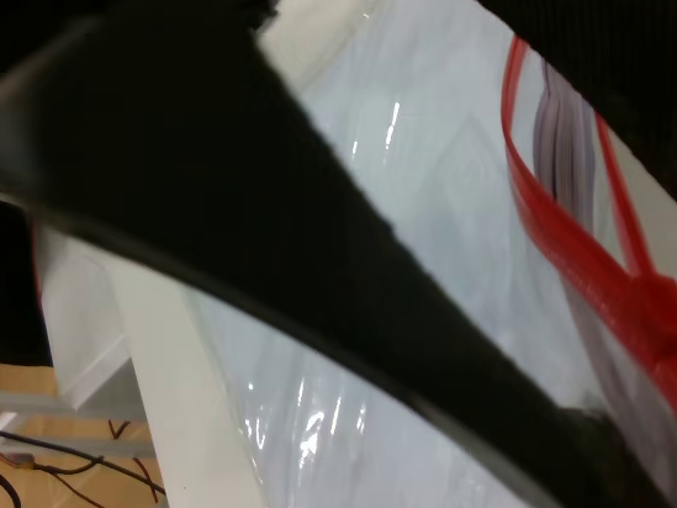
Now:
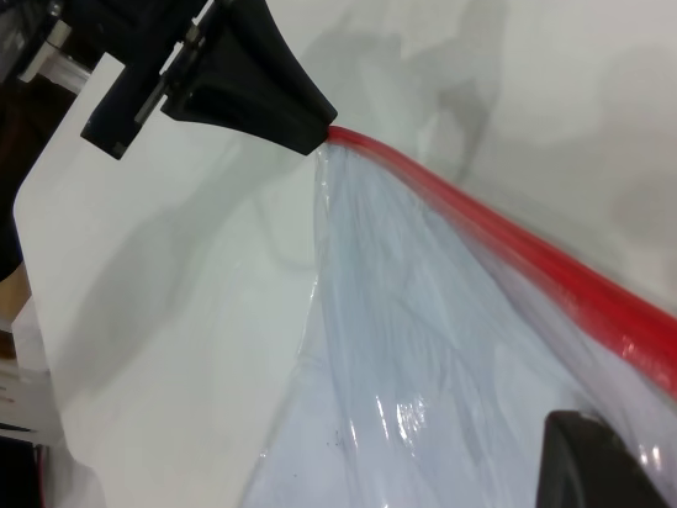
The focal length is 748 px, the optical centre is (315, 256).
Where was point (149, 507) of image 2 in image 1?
[170, 320]
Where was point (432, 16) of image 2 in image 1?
out of view
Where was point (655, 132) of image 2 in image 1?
out of view
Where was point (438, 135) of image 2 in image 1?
out of view
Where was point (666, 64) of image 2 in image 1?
out of view
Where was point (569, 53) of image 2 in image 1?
out of view
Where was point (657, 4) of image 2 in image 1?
out of view
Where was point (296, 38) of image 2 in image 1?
out of view
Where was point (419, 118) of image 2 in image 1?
out of view
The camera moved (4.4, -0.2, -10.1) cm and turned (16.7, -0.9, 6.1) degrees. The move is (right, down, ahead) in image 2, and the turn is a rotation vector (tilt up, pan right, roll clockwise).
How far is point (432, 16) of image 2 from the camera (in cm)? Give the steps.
In image 1: out of view, so can't triangulate
Estimated depth ≈ 43.9 cm
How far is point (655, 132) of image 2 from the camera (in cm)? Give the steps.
In image 1: out of view, so can't triangulate
Estimated depth ≈ 30.8 cm
